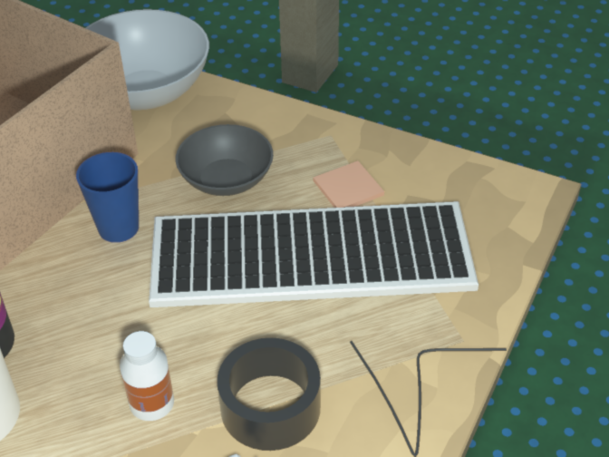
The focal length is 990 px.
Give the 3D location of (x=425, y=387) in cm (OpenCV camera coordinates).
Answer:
(12.2, 16.0, 100.1)

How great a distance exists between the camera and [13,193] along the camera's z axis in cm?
108.6

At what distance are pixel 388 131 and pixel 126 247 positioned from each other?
374 millimetres

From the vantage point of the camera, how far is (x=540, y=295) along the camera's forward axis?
213.0 centimetres

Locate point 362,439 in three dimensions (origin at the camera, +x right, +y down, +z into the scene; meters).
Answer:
(0.057, 0.204, 0.959)

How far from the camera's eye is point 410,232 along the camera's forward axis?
1134 mm

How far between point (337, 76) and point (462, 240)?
5.302 feet

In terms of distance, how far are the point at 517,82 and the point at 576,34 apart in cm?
29.7

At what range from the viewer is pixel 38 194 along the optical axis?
1.12 m

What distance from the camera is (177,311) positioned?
3.524ft

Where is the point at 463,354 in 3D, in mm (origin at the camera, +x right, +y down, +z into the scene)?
(165, 130, 1030)

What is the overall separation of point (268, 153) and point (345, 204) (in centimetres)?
11.6

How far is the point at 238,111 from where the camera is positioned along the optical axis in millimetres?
1314

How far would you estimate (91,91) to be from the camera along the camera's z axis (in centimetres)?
112.9

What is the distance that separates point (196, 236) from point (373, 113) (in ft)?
4.92

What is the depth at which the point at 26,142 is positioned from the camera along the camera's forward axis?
1072mm

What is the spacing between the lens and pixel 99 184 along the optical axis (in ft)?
3.75
